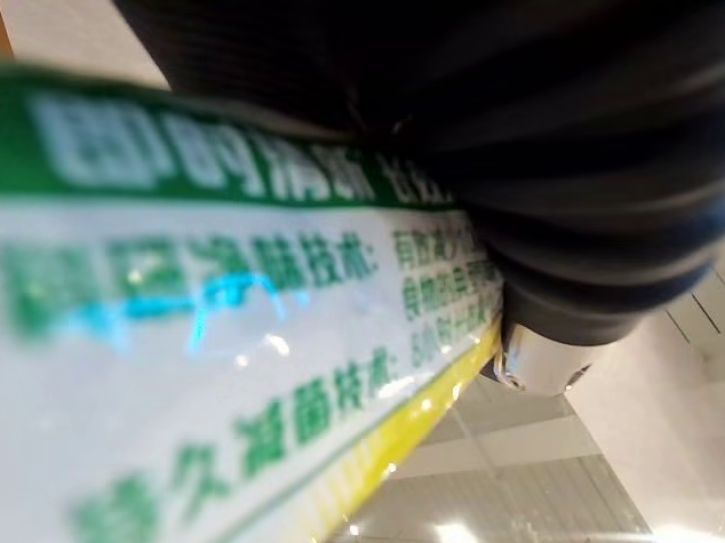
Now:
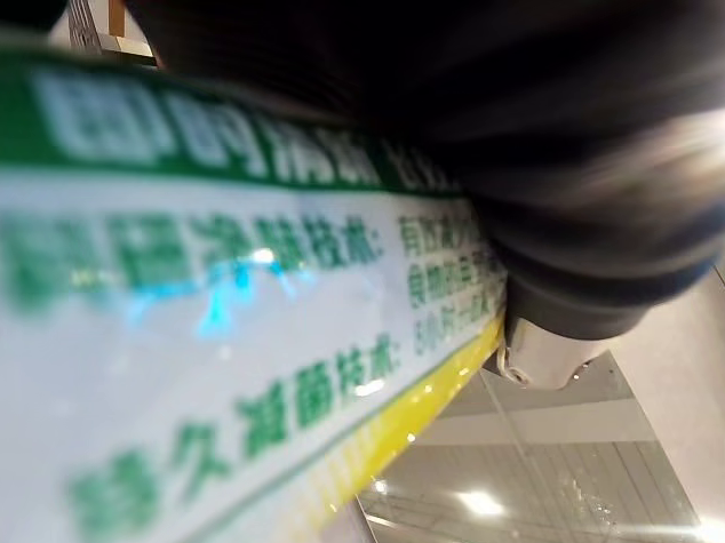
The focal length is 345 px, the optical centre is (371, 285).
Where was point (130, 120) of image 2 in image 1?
moved
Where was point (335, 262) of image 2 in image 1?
moved
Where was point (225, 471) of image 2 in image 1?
moved
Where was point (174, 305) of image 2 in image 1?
moved
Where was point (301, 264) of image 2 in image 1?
moved
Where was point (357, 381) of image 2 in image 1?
moved
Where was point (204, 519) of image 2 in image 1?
moved
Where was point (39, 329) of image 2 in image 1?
moved
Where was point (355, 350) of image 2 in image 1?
moved
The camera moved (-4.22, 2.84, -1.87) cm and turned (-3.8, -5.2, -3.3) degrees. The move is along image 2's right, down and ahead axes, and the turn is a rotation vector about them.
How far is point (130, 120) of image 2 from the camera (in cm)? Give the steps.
Match in image 1: it moved, so can't triangulate
Depth ≈ 4.2 cm
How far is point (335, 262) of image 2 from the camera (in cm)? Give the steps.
Match in image 1: it moved, so can't triangulate
Depth ≈ 5.5 cm
